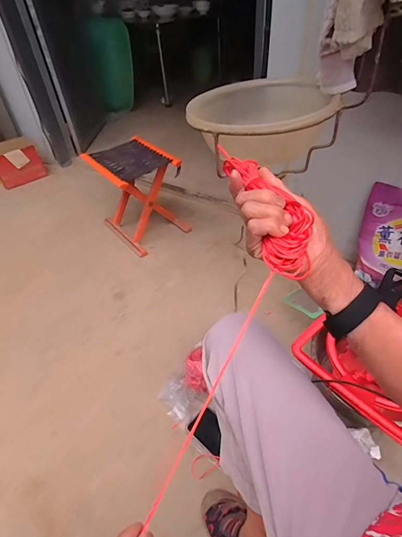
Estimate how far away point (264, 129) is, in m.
0.700
